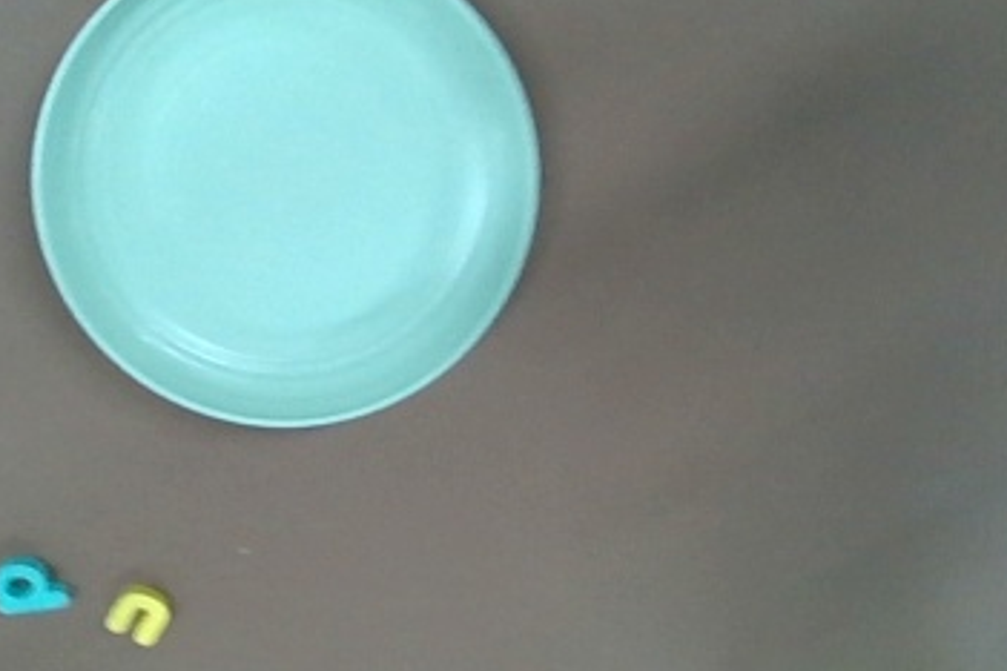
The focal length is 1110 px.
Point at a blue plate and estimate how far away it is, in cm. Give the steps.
Location: (285, 141)
Edges: (32, 177), (537, 177)
Apparent size = 537 - 32 = 505 px
Physical size ≈ 19.9 cm
Distance = focal length × physical size / apparent size = 1110 × 19.9 / 505 = 43.7 cm
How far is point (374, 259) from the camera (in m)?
0.473
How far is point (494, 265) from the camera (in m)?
0.467
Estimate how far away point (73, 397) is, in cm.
48.0
